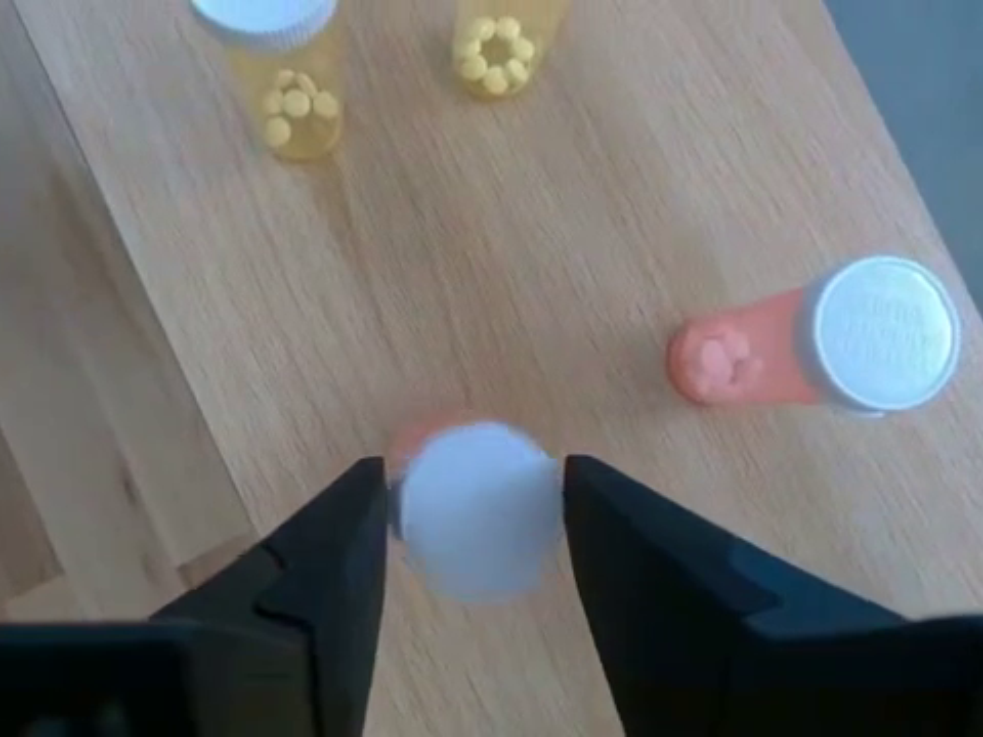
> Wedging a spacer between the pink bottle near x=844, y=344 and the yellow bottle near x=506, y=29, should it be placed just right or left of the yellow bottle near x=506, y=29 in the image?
right
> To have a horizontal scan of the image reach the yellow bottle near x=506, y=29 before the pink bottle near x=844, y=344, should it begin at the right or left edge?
left
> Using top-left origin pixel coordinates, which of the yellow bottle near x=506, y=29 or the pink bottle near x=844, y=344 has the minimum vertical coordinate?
the yellow bottle
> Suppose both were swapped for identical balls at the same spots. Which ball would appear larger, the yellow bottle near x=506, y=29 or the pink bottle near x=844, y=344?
the pink bottle
